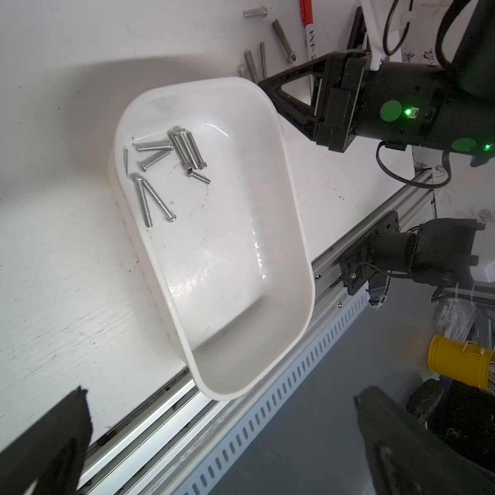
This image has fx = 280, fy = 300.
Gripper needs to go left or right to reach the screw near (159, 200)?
My answer: left.

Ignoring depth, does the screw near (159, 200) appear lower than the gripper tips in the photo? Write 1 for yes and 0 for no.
0.

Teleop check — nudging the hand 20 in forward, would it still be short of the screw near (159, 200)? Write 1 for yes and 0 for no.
0

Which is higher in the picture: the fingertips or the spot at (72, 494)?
The fingertips are higher in the picture.

